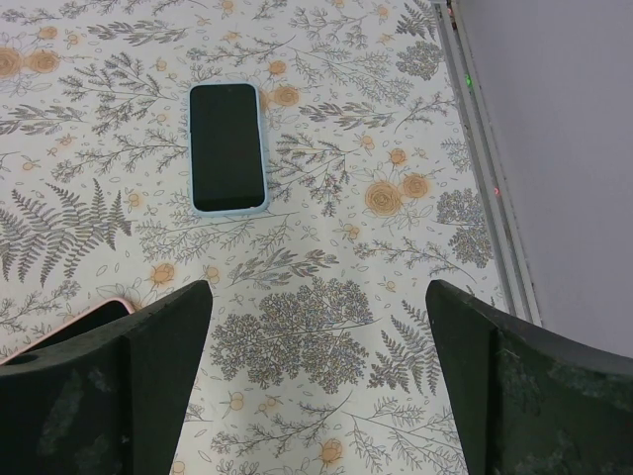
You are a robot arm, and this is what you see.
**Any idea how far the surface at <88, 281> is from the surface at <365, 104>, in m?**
0.343 m

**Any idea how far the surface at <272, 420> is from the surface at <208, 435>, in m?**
0.056 m

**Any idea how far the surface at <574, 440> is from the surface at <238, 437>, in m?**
0.320 m

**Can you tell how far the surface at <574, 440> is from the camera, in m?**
0.065 m

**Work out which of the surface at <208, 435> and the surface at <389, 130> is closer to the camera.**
The surface at <208, 435>

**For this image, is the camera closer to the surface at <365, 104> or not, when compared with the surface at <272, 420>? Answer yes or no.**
No

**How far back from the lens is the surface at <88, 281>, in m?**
0.352 m

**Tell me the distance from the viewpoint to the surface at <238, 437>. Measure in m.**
0.331 m

